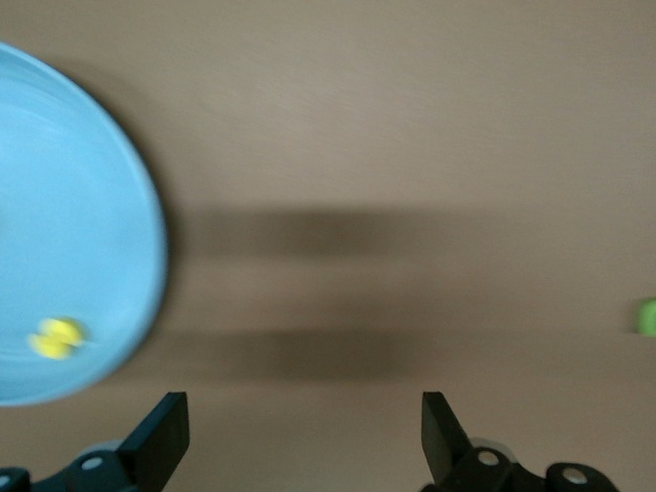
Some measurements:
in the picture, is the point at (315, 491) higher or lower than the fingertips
Lower
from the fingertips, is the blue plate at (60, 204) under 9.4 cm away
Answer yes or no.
No
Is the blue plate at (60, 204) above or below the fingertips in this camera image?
Above
